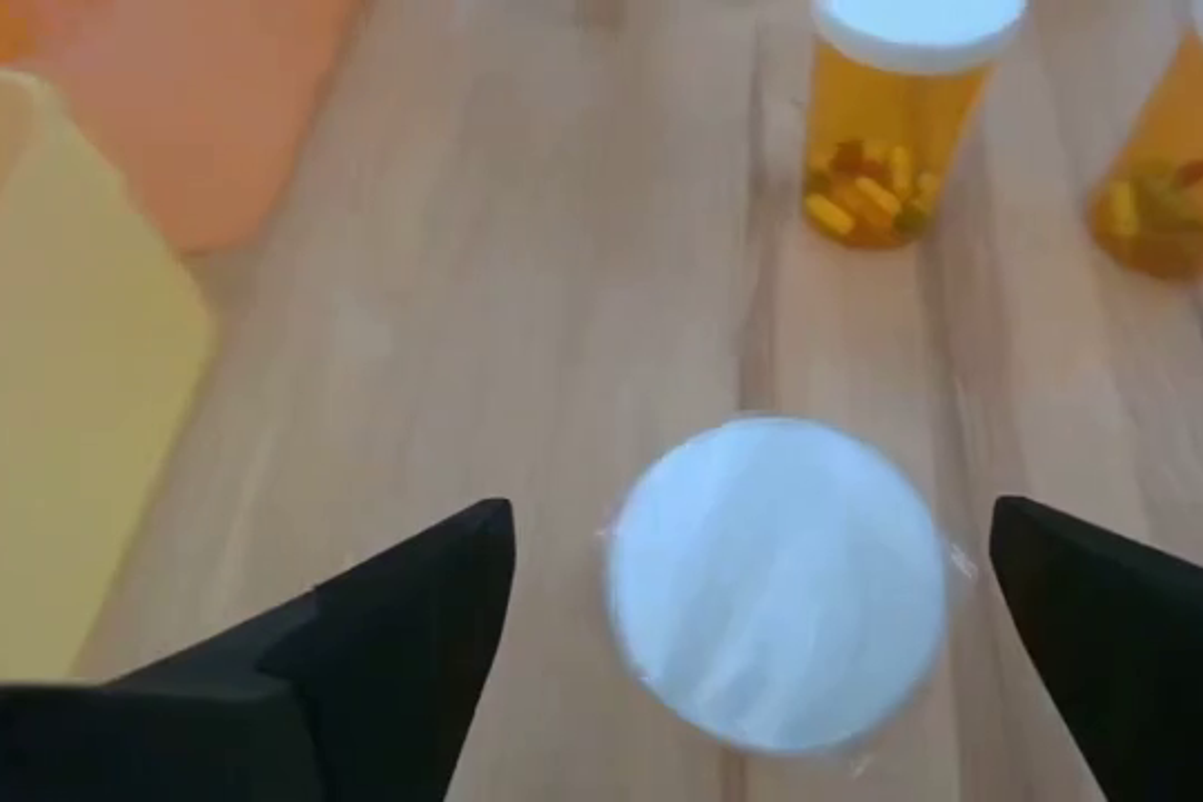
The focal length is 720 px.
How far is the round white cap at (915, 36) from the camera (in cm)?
14.5
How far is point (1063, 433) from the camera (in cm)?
17.1
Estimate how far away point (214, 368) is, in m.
0.19
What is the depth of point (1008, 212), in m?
0.20
